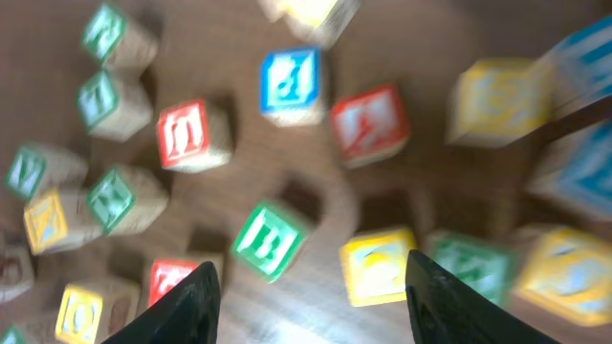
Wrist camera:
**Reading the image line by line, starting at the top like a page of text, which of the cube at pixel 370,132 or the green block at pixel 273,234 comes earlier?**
The cube

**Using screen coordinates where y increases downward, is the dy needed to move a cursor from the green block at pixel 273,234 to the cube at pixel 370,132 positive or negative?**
Negative

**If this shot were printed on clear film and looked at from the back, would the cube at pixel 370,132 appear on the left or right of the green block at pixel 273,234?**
Left

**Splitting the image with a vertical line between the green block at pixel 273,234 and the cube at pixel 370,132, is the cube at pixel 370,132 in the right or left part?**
Right

